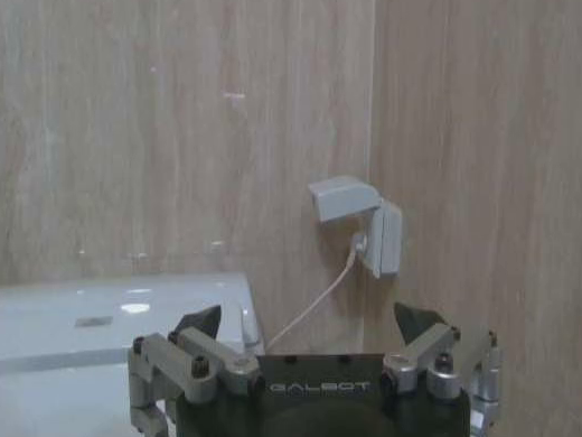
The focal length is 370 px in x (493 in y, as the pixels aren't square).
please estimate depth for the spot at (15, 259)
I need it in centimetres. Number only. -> 65.6
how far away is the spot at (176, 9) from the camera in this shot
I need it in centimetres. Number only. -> 66.3
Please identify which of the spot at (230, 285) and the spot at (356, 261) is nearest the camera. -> spot at (230, 285)
